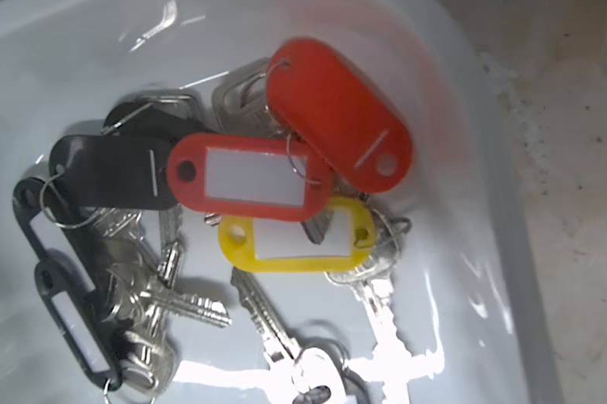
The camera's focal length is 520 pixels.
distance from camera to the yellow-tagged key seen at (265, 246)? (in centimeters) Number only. 16.4
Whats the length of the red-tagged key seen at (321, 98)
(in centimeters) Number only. 4.9
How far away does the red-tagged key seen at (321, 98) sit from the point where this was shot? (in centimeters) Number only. 14.4
